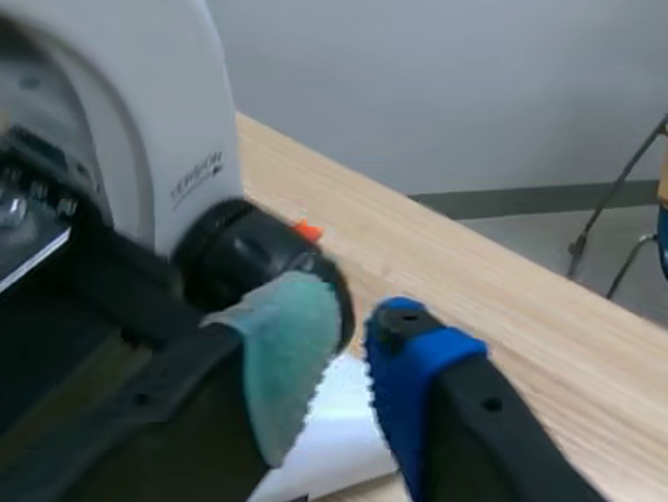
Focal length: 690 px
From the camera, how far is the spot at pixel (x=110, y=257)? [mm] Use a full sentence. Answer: The camera sees the spot at pixel (x=110, y=257) at a depth of 187mm.
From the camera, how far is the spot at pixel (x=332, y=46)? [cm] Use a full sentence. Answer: The z-distance from the camera to the spot at pixel (x=332, y=46) is 111.2cm.
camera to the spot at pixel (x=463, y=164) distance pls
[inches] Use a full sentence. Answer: Seen from the camera, the spot at pixel (x=463, y=164) lies at a depth of 55.3in.
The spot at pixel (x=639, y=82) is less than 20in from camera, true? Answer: no
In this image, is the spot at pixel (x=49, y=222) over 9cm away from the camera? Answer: yes
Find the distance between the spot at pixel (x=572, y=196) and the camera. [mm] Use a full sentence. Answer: Looking through the camera, the spot at pixel (x=572, y=196) is about 1543mm away.
